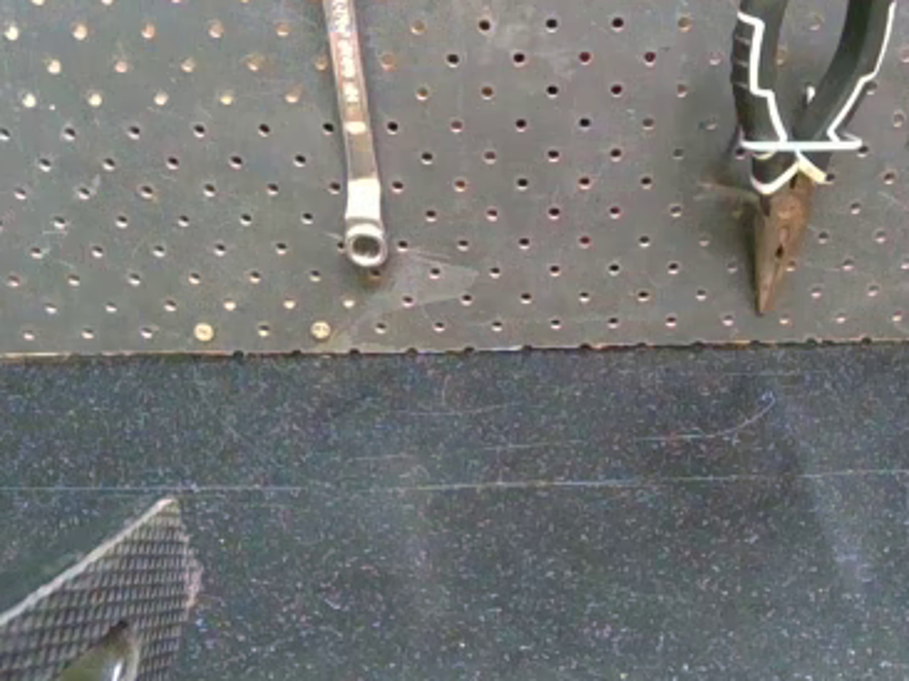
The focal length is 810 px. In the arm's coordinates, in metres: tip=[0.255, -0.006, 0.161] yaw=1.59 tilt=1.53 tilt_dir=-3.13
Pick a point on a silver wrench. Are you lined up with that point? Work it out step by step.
Silver wrench: pixel (368, 232)
Going straight down, the gripper lands: below the image
Offset right in the image ≈ -0.091 m
Offset up in the image ≈ 0.218 m
Image right, in the arm's axes = (cos(yaw), sin(yaw)) = (cos(1.59), sin(1.59)) = (-0.019, 1.000)
Image up, in the arm's axes = (-sin(yaw), cos(yaw)) = (-1.000, -0.019)
Move = offset right × image right + offset up × image up = -0.091 × (-0.019, 1.000) + 0.218 × (-1.000, -0.019) = (-0.216, -0.095) m
New position = tip + move = (0.255, -0.006) + (-0.216, -0.095) = (0.039, -0.101) m
Length of the move = √((-0.216)² + (-0.095)²) = 0.236 m
Lined up (within 0.02 m)? 0.236 ≥ 0.02, so no
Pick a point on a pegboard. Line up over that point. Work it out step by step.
Pegboard: pixel (65, 195)
Going straight down, the gripper lands: below the image
Offset right in the image ≈ -0.220 m
Offset up in the image ≈ 0.221 m
Image right, in the arm's axes = (cos(yaw), sin(yaw)) = (cos(1.59), sin(1.59)) = (-0.019, 1.000)
Image up, in the arm's axes = (-sin(yaw), cos(yaw)) = (-1.000, -0.019)
Move = offset right × image right + offset up × image up = -0.220 × (-0.019, 1.000) + 0.221 × (-1.000, -0.019) = (-0.217, -0.224) m
New position = tip + move = (0.255, -0.006) + (-0.217, -0.224) = (0.038, -0.230) m
Length of the move = √((-0.217)² + (-0.224)²) = 0.312 m
Already lined up (within 0.02 m)? 0.312 ≥ 0.02, so no
